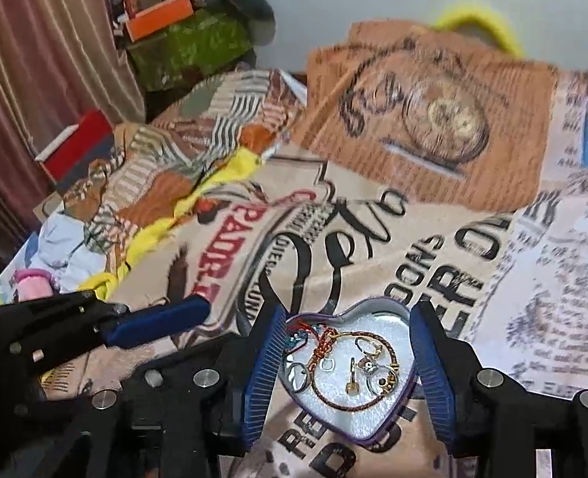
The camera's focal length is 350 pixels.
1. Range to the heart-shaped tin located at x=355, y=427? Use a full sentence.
The z-distance from the camera to the heart-shaped tin located at x=355, y=427 is 19.5 centimeters.
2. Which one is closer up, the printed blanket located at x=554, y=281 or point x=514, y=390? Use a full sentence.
From the camera's viewpoint, the closer of the printed blanket located at x=554, y=281 and point x=514, y=390 is point x=514, y=390.
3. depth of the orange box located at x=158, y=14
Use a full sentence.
From the viewpoint of this photo, the orange box located at x=158, y=14 is 111.7 centimeters away.
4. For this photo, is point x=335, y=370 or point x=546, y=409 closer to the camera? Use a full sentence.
Weighing point x=335, y=370 against point x=546, y=409 for camera distance, the nearer is point x=546, y=409.
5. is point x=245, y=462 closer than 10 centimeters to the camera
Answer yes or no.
No.
